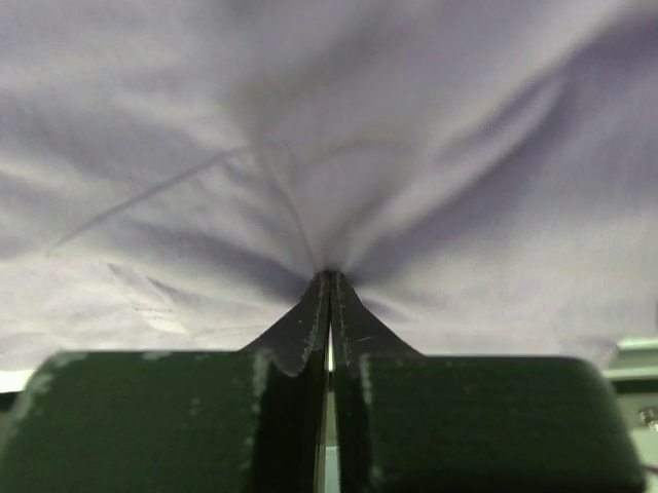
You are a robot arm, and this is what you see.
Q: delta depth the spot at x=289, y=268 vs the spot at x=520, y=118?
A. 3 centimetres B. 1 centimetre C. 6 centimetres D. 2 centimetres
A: A.
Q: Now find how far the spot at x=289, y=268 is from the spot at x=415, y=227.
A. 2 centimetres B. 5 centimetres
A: B.
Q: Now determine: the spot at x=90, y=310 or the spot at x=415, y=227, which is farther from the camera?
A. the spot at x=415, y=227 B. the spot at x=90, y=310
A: B.
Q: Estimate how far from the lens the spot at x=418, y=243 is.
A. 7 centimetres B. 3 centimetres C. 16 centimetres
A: C.
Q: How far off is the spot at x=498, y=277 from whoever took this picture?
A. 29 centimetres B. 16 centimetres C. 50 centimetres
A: B.
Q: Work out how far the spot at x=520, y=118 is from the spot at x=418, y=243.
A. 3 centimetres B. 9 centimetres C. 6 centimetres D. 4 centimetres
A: C.
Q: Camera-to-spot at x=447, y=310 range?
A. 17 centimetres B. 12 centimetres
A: A.
